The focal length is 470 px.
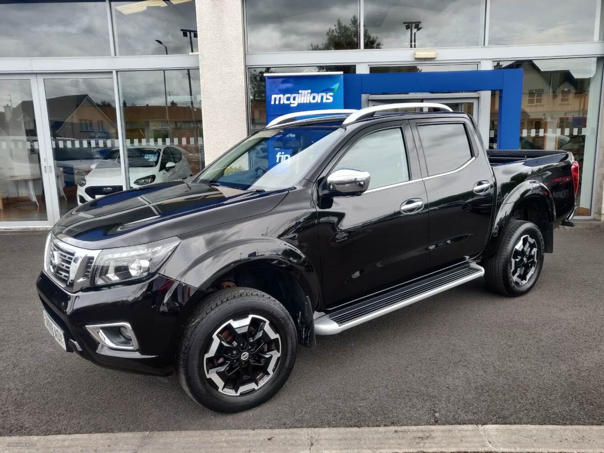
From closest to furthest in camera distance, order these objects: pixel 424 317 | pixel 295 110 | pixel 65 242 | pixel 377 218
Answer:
pixel 65 242, pixel 377 218, pixel 424 317, pixel 295 110

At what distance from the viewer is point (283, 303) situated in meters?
3.18

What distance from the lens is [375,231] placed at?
3.28 metres

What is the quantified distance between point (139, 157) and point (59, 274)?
6.25 metres

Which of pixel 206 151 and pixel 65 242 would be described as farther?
pixel 206 151

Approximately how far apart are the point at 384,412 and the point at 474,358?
101 cm

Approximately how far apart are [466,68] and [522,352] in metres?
6.05

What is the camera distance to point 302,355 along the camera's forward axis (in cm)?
358

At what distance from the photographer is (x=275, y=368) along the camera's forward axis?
2.87 m

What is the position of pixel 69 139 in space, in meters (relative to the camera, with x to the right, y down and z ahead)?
(-4.23, -1.58, 8.54)

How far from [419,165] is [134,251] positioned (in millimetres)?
2258

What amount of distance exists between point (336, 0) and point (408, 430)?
24.7ft

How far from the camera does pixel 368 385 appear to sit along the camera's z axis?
10.1ft

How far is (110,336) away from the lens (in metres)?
2.55

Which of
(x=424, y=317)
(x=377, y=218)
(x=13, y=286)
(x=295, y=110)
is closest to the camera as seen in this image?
(x=377, y=218)

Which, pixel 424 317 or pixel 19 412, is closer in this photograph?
pixel 19 412

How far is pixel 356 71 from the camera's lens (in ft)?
26.6

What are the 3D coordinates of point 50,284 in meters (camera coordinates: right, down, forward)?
(-1.51, 0.35, 2.83)

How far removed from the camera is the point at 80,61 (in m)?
8.18

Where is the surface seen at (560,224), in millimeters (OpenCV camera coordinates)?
(2777, -25, 4979)

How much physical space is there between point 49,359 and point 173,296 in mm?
1778

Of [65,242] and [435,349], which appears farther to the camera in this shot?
[435,349]

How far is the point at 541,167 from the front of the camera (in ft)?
15.1
